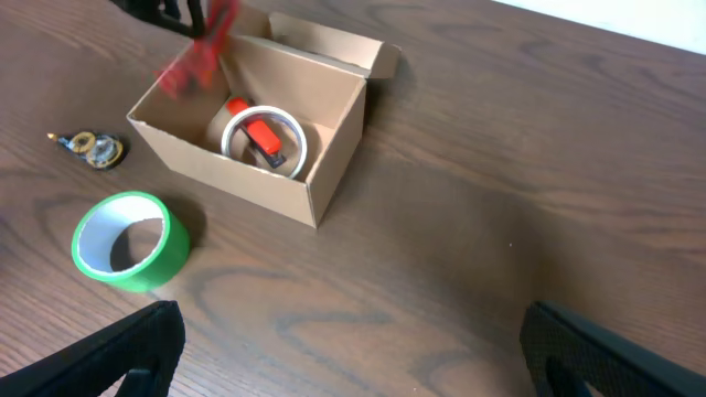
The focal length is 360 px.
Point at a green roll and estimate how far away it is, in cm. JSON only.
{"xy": [130, 207], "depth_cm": 36.8}
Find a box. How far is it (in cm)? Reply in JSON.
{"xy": [298, 65], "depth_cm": 38.4}
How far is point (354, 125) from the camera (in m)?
0.38
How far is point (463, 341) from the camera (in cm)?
34.2
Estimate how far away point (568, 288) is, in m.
0.37
